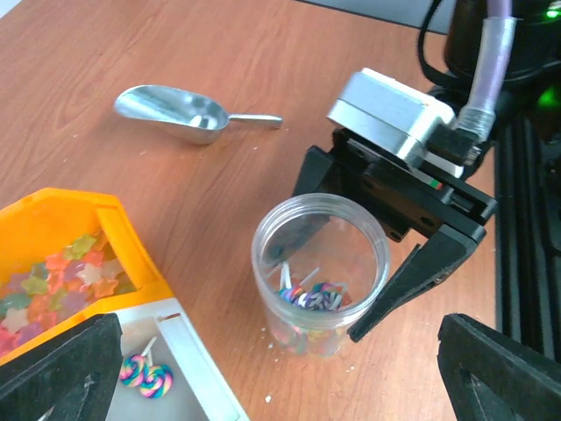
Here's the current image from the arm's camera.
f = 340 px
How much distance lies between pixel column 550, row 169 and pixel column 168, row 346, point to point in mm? 446 mm.
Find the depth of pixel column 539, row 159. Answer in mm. 411 mm.
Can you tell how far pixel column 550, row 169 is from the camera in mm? 392 mm.
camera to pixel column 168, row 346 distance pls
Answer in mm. 252 mm.
